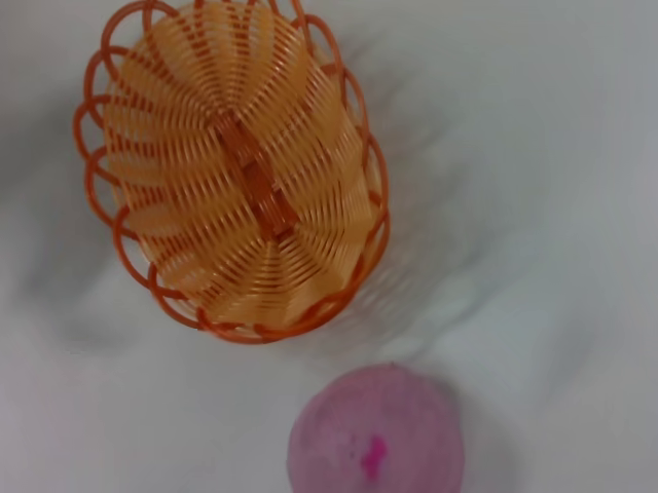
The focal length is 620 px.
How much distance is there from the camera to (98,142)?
32.5cm

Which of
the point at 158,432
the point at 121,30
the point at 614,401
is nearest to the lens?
the point at 614,401

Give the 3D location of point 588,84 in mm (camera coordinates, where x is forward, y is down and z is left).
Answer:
(274, -71, -110)

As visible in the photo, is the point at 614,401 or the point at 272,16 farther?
the point at 272,16

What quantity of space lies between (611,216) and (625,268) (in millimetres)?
22

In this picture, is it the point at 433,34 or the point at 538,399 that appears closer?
the point at 538,399

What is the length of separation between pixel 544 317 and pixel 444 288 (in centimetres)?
4.1

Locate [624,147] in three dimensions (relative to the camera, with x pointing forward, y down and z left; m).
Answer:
(0.263, -0.042, -0.121)

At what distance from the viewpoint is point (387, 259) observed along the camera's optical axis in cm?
27.3

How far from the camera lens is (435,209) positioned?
27.5 centimetres

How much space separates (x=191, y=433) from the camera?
0.273m

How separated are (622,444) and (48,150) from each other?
0.302 metres

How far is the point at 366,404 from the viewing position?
0.711ft

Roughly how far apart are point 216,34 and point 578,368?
219mm

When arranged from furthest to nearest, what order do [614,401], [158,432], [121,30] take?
[121,30]
[158,432]
[614,401]

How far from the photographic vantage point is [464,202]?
0.894 ft

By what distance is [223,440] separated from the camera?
0.883 ft

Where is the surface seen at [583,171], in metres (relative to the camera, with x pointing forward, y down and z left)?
(0.264, -0.033, -0.104)

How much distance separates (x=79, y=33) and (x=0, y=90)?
0.055 m

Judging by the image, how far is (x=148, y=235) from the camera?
26.8 centimetres

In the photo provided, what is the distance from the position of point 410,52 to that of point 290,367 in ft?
0.517

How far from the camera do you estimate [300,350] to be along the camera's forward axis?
272 millimetres

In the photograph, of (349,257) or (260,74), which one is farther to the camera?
(260,74)
